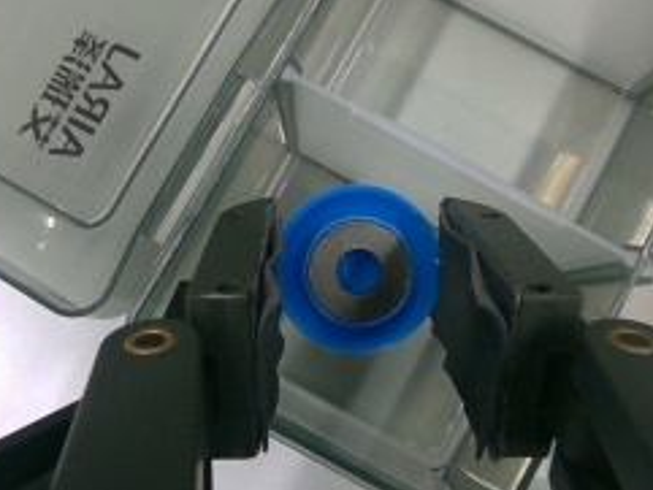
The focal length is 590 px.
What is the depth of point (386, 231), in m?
0.094
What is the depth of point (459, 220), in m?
0.090
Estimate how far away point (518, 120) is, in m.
0.135
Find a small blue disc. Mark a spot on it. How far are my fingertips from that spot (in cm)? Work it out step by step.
Where the fingertips would meet: at (346, 248), depth: about 10.8 cm
Small blue disc: at (356, 272), depth: about 9.6 cm
Forward = object depth - fingertip depth = 9.6 - 10.8 = -1.2 cm
Right of the fingertips: about 0.1 cm
Down from the fingertips: about 0.4 cm
Total distance = sqrt(forward^2 + right^2 + down^2) = sqrt((-1.2)^2 + 0.1^2 + 0.4^2) = 1.3 cm
